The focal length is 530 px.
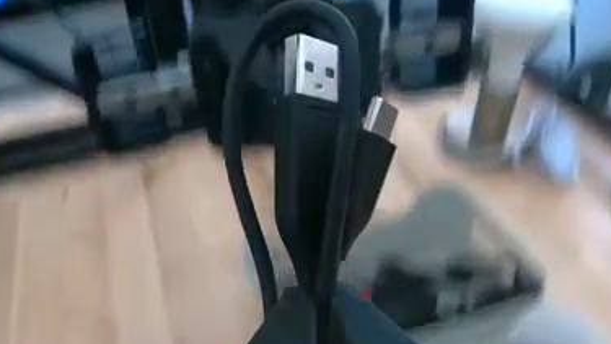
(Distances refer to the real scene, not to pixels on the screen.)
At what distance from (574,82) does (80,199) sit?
2.004ft

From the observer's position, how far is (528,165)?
59.7cm

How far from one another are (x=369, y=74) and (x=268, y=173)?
370 mm

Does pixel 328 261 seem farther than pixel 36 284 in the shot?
No

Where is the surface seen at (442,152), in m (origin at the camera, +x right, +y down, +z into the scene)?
(0.154, -0.021, 0.620)

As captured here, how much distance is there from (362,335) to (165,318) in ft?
1.308

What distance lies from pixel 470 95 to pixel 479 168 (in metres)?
0.155

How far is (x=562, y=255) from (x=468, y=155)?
153 millimetres

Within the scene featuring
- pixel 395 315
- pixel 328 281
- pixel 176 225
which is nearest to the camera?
pixel 328 281

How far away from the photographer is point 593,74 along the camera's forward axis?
0.702 metres

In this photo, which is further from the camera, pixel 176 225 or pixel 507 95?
pixel 507 95

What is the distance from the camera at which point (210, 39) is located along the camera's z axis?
0.219m

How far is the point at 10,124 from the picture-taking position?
679mm

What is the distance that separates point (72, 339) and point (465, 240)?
343 millimetres

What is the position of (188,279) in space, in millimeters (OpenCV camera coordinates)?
(-109, 100, 478)

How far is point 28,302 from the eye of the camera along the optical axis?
1.508ft

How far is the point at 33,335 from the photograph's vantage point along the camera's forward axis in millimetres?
430

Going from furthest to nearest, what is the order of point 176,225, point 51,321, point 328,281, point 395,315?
point 176,225
point 51,321
point 395,315
point 328,281

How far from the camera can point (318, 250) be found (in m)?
0.111

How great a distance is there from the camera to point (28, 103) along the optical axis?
0.725 metres

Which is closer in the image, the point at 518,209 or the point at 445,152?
the point at 518,209

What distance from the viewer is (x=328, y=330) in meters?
0.086

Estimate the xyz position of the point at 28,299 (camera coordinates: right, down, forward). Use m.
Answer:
(-0.256, 0.117, 0.461)
